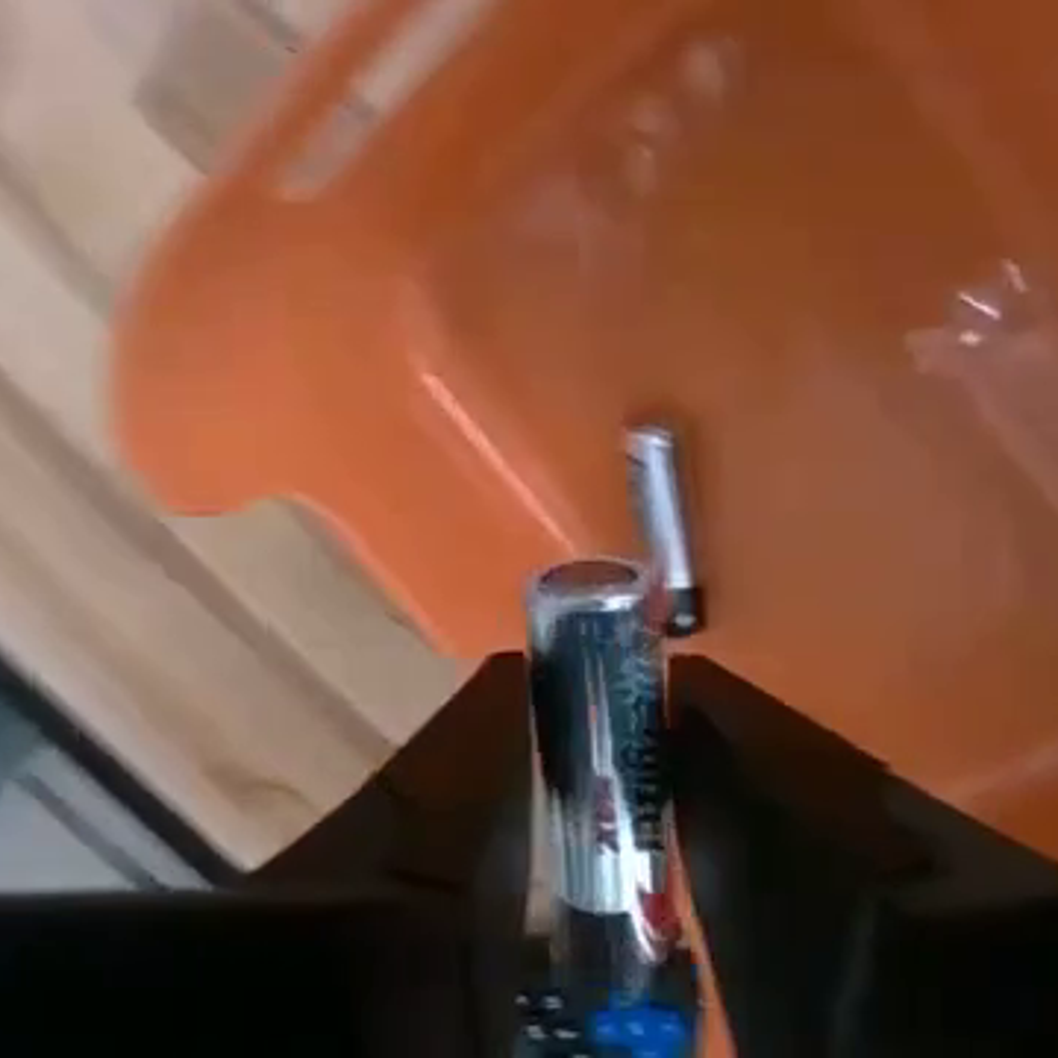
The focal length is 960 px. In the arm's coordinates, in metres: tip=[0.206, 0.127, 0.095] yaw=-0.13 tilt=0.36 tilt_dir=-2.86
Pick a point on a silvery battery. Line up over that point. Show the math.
Silvery battery: at (598, 721)
Spot straight below the gripper: (613, 694)
Error right in the picture: about 0.001 m
Error up in the picture: about 0.006 m (measured in the arm's xy plane; from this camera angle, the point appears below the landing spot)
Picture right, in the arm's axes = (cos(yaw), sin(yaw)) = (cos(-0.13), sin(-0.13)) = (0.992, -0.130)
Picture up, in the arm's axes = (-sin(yaw), cos(yaw)) = (0.130, 0.992)
Move = error right * picture right + error up * picture up = 0.001 * (0.992, -0.130) + 0.006 * (0.130, 0.992) = (0.002, 0.006) m
Goal = tip + move = (0.206, 0.127) + (0.002, 0.006) = (0.208, 0.133) m
Length of the move = sqrt(0.002^2 + 0.006^2) = 0.006 m
Lined up to begin with (within 0.02 m)? 0.006 < 0.02, so yes
